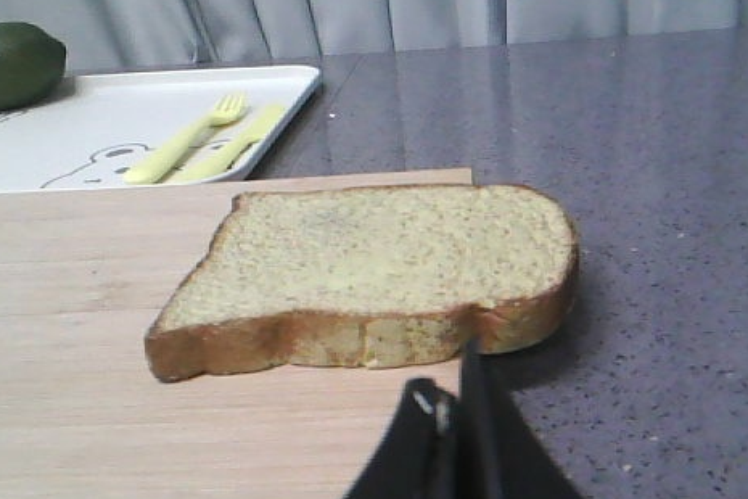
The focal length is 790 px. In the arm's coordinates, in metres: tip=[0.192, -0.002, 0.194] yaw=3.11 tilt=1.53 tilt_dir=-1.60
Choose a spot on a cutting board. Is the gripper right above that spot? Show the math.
Cutting board: at (76, 466)
Spot straight below the gripper: below the image
Offset right in the image ≈ -0.114 m
Offset up in the image ≈ 0.083 m
Image right, in the arm's axes = (cos(yaw), sin(yaw)) = (cos(3.11), sin(3.11)) = (-1.000, 0.032)
Image up, in the arm's axes = (-sin(yaw), cos(yaw)) = (-0.032, -1.000)
Move = offset right · image right + offset up · image up = -0.114 · (-1.000, 0.032) + 0.083 · (-0.032, -1.000) = (0.111, -0.087) m
New position = tip + move = (0.192, -0.002) + (0.111, -0.087) = (0.303, -0.089) m
Distance to move = √(0.111² + (-0.087)²) = 0.141 m
Lined up (within 0.02 m)? 0.141 ≥ 0.02, so no
